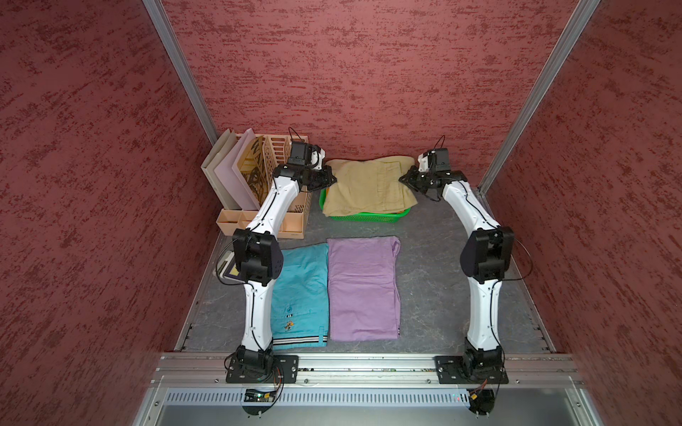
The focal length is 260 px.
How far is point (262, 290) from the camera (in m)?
0.605
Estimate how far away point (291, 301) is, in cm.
86.2
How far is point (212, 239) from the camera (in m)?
1.059
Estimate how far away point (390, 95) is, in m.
0.910
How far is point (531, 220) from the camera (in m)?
0.942
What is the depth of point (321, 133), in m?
1.037
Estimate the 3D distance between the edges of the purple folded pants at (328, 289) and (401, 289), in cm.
25.4
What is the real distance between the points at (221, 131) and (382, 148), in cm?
65.6
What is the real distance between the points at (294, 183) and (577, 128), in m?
0.842
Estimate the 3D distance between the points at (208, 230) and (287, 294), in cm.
43.2
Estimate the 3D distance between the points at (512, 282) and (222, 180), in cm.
112.1
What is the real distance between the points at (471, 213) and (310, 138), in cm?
68.8
